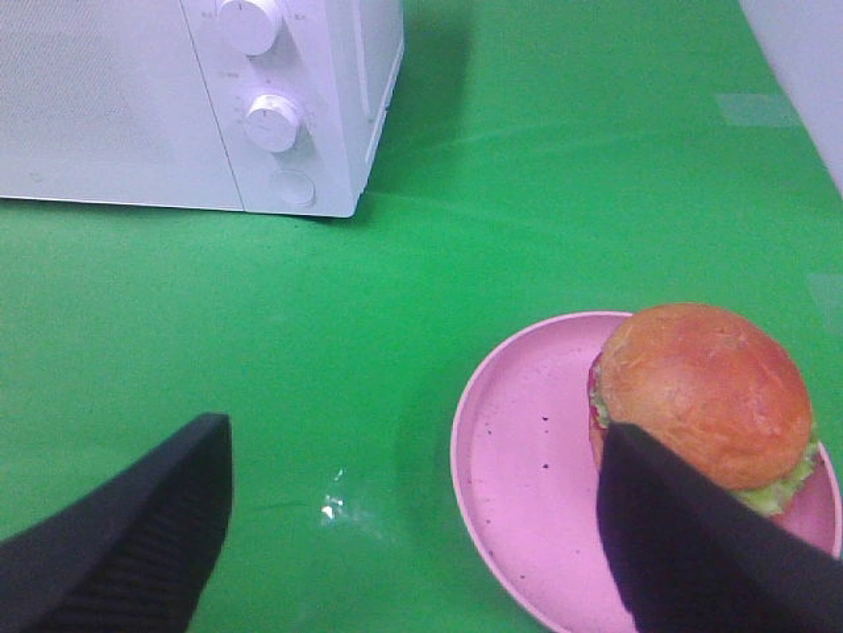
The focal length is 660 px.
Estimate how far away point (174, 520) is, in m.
0.091
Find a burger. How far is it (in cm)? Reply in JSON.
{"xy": [689, 372], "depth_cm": 30.7}
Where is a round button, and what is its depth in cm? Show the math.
Pixel: (250, 23)
Endpoints: (219, 27), (279, 27)
Apparent size = 279 - 219 = 60 px
True size ~ 3.7 cm
Distance = focal length * true size / apparent size = 660 * 3.7 / 60 = 40.7 cm
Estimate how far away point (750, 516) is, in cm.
9.0
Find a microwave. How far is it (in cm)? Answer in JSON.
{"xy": [186, 104], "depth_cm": 47.0}
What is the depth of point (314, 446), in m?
0.404
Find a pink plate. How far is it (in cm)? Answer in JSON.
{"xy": [522, 467], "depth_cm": 38.7}
